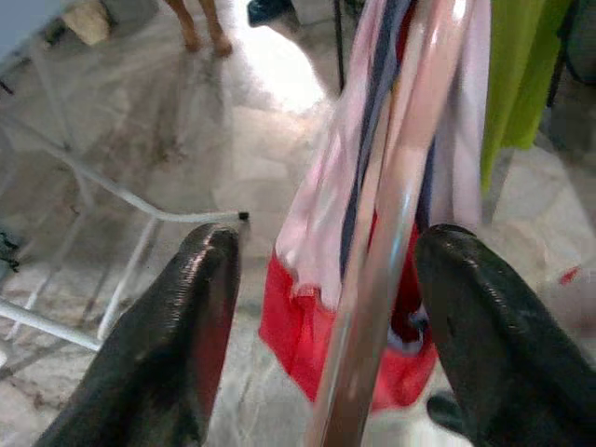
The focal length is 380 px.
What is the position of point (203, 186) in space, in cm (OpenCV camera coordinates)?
(-28.7, -10.6, 111.6)

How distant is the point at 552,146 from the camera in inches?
38.36

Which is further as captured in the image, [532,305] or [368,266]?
[368,266]

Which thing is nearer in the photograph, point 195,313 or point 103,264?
point 195,313

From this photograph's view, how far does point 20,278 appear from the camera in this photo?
40.72 inches

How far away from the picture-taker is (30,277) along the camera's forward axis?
103.0 centimetres

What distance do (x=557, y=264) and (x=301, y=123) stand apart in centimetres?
80.5

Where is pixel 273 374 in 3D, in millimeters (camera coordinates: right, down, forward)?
(-57, 317, 784)

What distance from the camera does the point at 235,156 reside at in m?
1.173

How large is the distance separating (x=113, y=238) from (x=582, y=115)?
1.329 metres

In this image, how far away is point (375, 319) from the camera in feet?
0.318

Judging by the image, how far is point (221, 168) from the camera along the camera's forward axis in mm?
1153

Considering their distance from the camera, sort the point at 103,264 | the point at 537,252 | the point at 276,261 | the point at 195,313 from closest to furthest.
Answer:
1. the point at 195,313
2. the point at 276,261
3. the point at 537,252
4. the point at 103,264

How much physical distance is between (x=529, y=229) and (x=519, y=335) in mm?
938

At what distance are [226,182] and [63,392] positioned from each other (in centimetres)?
64.3

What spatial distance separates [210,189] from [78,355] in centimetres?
53.1

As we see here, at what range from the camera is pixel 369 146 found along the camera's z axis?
0.126 metres

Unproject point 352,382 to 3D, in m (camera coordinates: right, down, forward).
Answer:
(0.013, 0.039, 0.093)

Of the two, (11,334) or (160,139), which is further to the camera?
(160,139)

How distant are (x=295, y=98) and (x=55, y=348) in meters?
1.016

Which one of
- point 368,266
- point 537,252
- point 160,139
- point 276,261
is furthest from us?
point 160,139

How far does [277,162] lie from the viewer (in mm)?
1129

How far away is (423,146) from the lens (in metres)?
0.105
